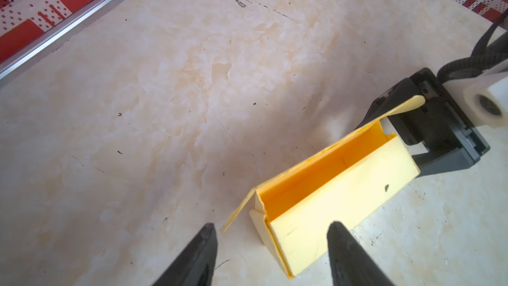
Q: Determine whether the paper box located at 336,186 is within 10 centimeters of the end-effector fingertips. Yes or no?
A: Yes.
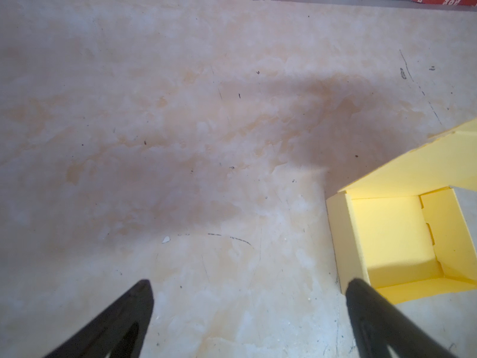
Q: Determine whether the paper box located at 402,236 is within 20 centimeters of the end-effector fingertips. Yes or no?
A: No.
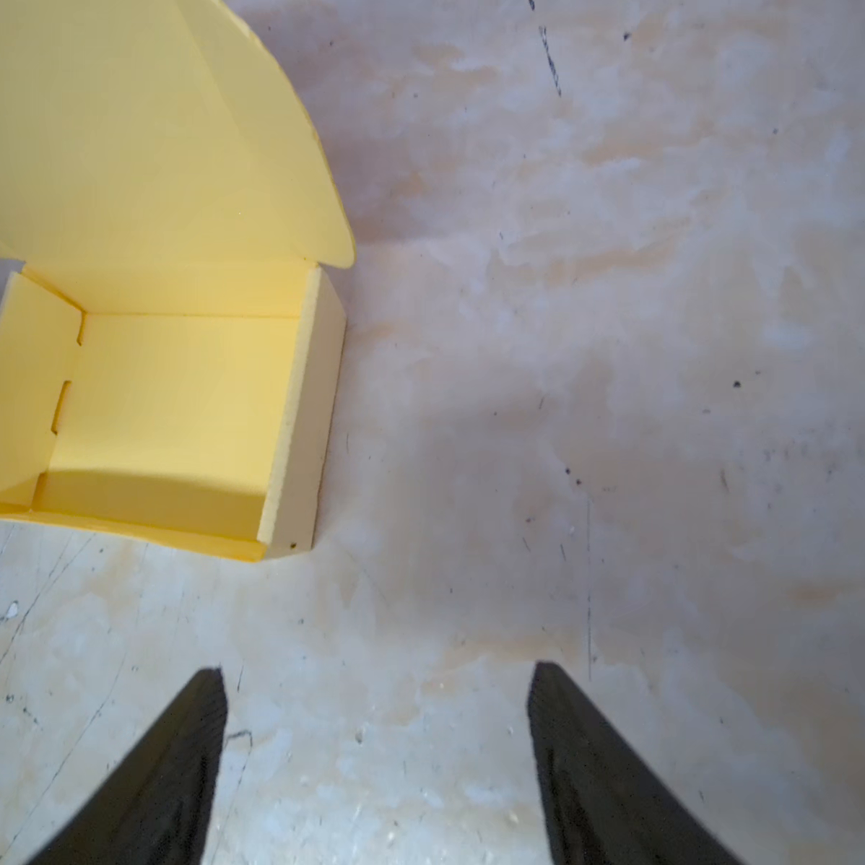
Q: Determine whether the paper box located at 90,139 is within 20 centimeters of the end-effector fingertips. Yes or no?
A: Yes.
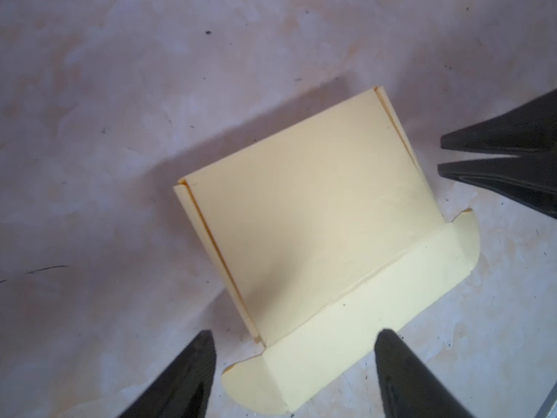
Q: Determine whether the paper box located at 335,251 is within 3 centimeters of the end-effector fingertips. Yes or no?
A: No.
